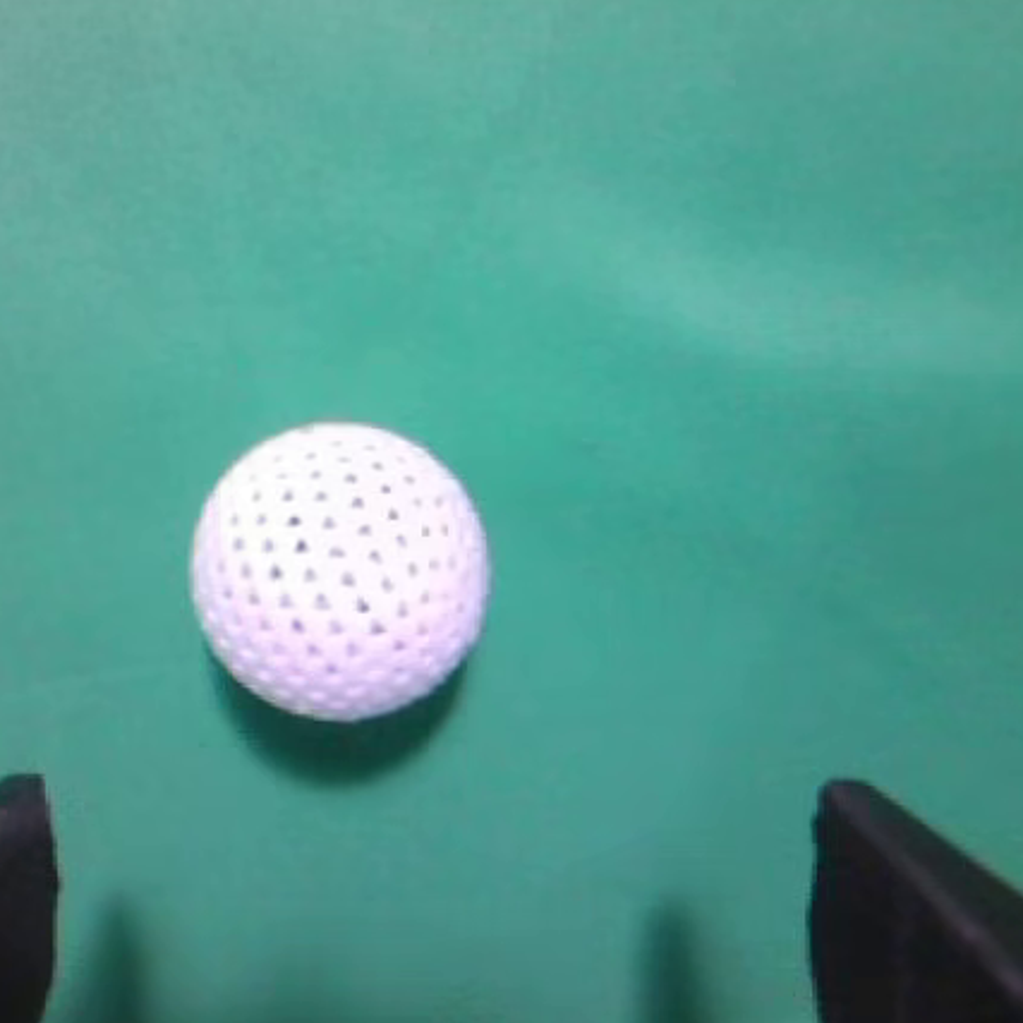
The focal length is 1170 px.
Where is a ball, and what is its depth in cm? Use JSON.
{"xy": [341, 573], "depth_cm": 13.9}
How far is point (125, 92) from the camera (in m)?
0.166
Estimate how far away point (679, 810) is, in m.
0.197
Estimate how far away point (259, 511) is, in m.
0.142
